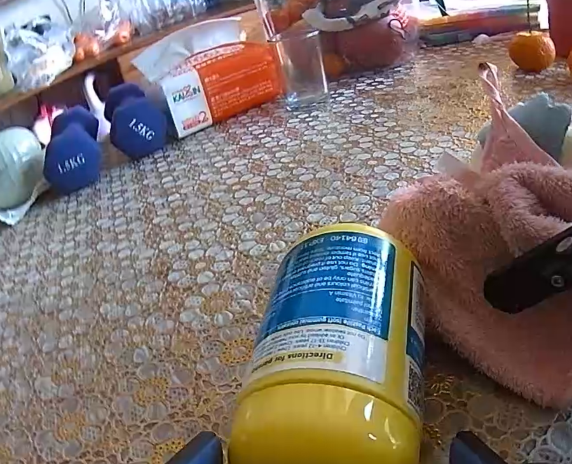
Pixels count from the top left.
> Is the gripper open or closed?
The gripper is open.
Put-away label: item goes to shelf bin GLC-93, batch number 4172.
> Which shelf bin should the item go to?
The item should go to shelf bin GLC-93.
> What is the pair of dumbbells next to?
An orange and white tissue pack
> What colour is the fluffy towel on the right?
The fluffy towel is pink.
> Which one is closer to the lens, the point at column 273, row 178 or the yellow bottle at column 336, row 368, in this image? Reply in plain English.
The yellow bottle at column 336, row 368 is the nearer one.
